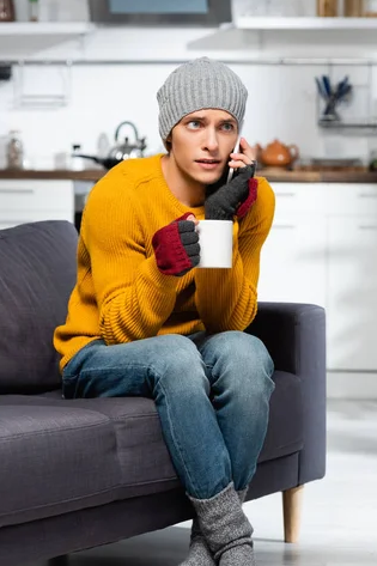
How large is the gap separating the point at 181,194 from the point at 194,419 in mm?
600

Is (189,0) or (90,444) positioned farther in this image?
(189,0)

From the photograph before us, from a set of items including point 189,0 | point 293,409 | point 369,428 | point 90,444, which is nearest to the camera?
point 90,444

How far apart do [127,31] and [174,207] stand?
482 centimetres

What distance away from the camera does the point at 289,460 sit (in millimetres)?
4024

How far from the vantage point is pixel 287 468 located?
158 inches

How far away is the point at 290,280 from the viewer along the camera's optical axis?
7.68 metres

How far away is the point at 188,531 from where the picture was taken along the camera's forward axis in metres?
4.36

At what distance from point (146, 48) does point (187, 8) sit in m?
0.27

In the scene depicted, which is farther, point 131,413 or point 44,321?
point 44,321

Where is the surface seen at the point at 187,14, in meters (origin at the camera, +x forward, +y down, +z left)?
(8.37, -1.23, 0.01)

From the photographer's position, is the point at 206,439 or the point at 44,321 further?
the point at 44,321

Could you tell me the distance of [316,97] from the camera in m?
8.43

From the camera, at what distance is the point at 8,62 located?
8545 millimetres

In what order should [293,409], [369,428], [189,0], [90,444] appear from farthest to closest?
[189,0] → [369,428] → [293,409] → [90,444]

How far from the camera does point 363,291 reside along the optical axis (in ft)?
25.1

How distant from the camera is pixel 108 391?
361 cm

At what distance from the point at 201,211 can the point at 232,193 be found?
5.8 inches

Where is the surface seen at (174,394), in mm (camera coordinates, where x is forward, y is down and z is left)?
(3404, 208, 27)

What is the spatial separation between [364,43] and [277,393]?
188 inches

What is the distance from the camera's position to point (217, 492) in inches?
135

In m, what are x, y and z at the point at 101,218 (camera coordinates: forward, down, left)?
(3.66, -0.13, 0.18)

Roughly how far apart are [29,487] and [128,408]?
1.27ft
